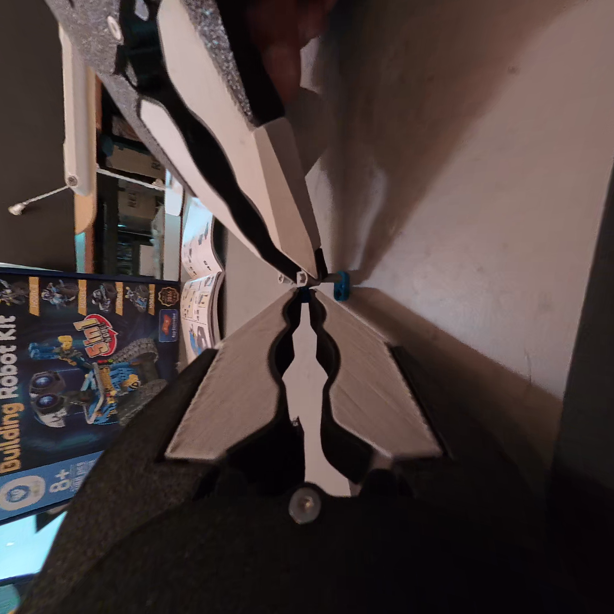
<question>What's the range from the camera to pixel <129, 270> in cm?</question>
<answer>394.0</answer>
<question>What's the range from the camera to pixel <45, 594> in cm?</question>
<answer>4.3</answer>
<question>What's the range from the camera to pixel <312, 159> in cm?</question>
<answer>12.7</answer>
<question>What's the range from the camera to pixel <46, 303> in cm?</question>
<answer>37.3</answer>
